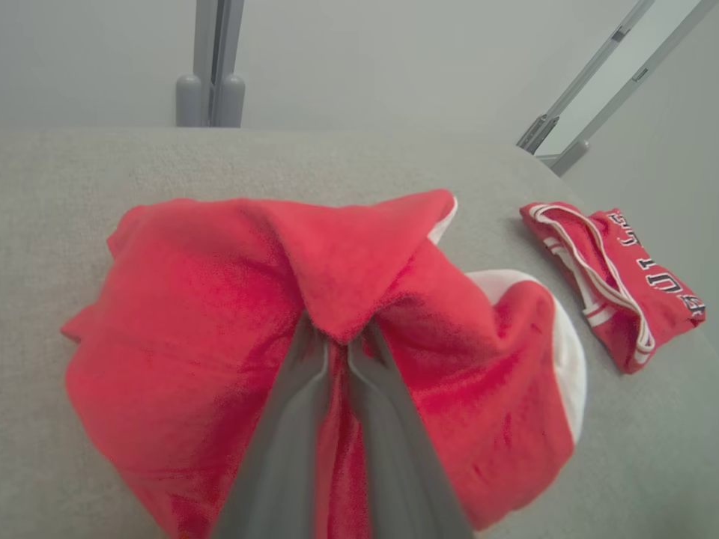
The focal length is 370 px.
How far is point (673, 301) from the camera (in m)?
0.341
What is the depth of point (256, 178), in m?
0.273
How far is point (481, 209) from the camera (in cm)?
37.8
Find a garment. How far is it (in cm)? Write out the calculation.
Location: (622, 266)
Edge pixels: (569, 204), (666, 342)
Size in pixels = √((666 − 569)² + (342 − 204)²) = 169 px
Real size ≈ 15.0 cm
Distance = focal length × real size / size in pixels = 370 × 15.0 / 169 = 32.8 cm
